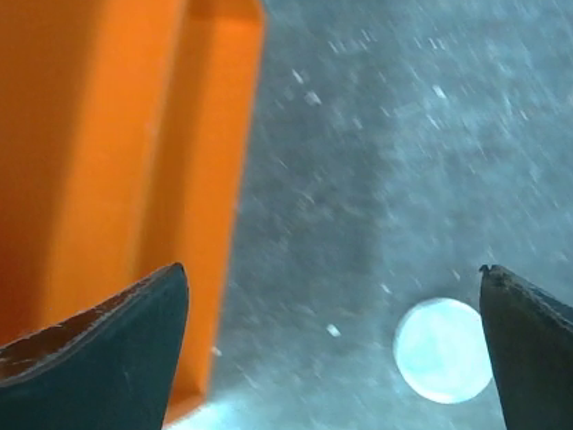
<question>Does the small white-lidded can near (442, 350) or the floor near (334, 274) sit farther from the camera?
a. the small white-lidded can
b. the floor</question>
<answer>b.</answer>
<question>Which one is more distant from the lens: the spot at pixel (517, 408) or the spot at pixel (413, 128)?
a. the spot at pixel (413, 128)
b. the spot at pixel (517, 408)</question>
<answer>a.</answer>
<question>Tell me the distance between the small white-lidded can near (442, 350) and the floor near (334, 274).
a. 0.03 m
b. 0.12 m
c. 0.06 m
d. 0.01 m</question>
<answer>b.</answer>
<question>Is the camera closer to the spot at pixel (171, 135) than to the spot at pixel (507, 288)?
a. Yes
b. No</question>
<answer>b.</answer>
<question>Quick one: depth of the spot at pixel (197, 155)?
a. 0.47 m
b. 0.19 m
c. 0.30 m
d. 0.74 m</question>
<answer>a.</answer>
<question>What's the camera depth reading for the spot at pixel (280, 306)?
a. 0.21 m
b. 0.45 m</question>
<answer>b.</answer>
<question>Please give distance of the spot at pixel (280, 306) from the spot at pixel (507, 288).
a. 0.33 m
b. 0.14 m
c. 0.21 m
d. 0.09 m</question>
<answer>a.</answer>
